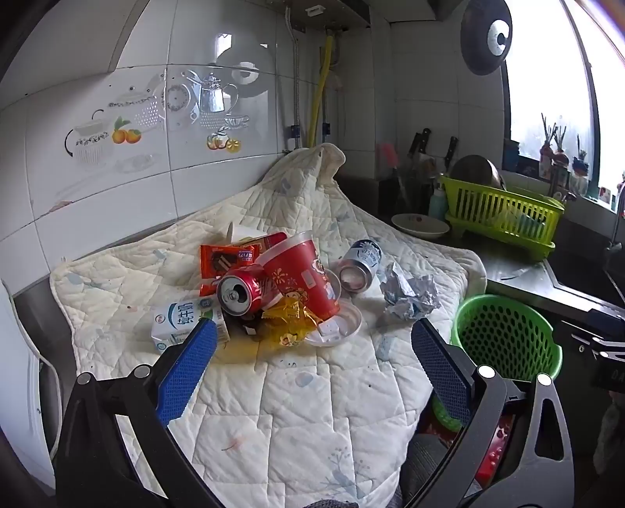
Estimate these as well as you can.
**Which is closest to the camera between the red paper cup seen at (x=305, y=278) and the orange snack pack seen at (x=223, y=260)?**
Looks like the red paper cup.

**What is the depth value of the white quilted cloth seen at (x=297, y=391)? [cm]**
Depth: 23.8 centimeters.

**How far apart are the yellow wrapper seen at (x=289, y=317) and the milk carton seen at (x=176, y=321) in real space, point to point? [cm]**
Estimated: 16.2 centimeters.

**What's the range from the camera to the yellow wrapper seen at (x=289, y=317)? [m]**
Around 0.256 meters.

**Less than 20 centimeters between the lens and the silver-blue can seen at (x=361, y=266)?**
no

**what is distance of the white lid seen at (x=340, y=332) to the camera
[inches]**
Maybe 12.5 inches.

